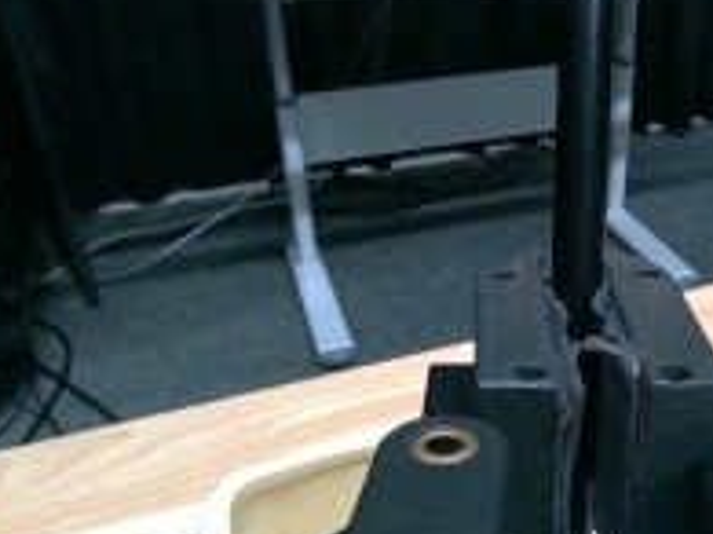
- The point at (429, 217) — depth in centimeters?
- 200 cm
- What is the distance between the camera and the point at (319, 210) in centimeters?
- 207 cm
- If you measured straight from the point at (210, 155) to the point at (312, 184) with a ruler, what would you get in centimeters?
- 27 cm
